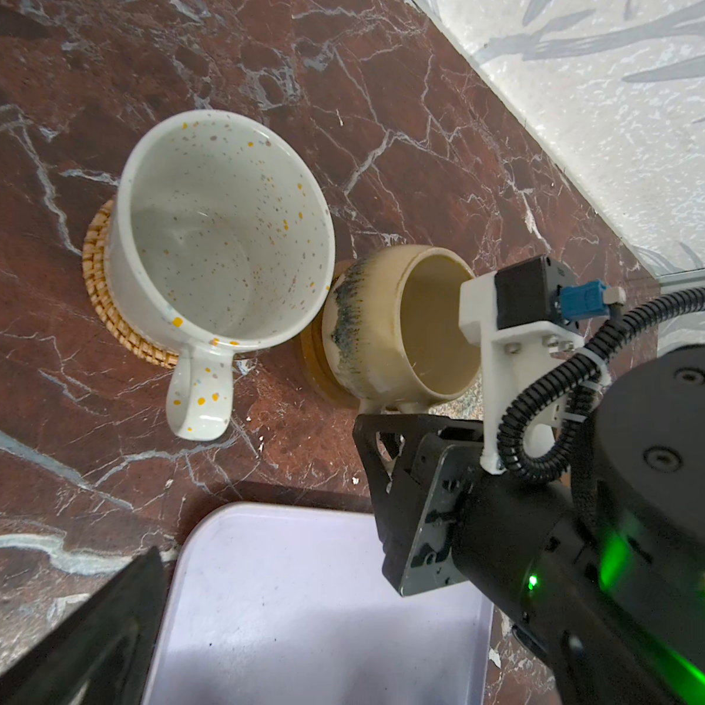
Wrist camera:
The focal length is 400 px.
Compute the distance along the gripper's forward axis from the finger tips to the white mug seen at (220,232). Give it in mm. Reply in plain English.
182mm.
Which direction, left or right, aligns the end effector with the wooden coaster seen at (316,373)? Reply in plain English.
Left!
Which direction, left or right, aligns the end effector with the white mug? Reply in plain English.
left
Distance from the jaw tips to the wooden coaster along the approach axis (mm)? Reply in plain English.
It's 183mm.
